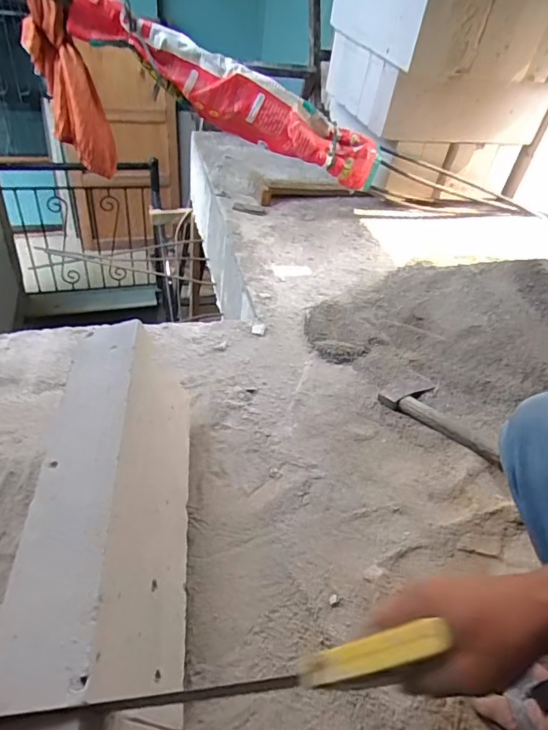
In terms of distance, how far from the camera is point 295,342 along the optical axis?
1071 mm

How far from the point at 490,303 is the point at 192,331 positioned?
664 mm

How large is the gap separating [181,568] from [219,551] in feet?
0.260

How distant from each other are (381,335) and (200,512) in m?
0.577

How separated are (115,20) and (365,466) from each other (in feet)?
3.866

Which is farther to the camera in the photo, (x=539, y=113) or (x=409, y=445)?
(x=539, y=113)

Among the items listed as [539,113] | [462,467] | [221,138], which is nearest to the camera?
[462,467]

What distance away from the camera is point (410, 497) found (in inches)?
31.55

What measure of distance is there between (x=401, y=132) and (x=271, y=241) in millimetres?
543

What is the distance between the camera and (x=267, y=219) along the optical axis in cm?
148.5

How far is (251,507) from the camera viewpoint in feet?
2.515

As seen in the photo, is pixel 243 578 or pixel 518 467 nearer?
pixel 518 467

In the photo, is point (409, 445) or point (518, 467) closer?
point (518, 467)

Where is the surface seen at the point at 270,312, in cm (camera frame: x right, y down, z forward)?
(-0.8, -12.5, 114.6)

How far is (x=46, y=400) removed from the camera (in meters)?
0.870

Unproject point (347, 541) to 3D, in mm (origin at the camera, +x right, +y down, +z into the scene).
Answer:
(114, 271, 743)

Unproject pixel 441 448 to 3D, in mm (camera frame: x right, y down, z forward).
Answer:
(303, 151, 865)

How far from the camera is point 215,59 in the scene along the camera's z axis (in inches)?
48.71

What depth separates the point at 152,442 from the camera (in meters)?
0.647

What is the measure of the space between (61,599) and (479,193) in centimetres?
171.8

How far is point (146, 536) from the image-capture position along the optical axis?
56.2cm

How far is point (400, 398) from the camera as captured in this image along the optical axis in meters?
0.932

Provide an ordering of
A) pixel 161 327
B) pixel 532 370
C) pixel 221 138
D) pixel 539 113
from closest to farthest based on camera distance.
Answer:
pixel 532 370, pixel 161 327, pixel 539 113, pixel 221 138
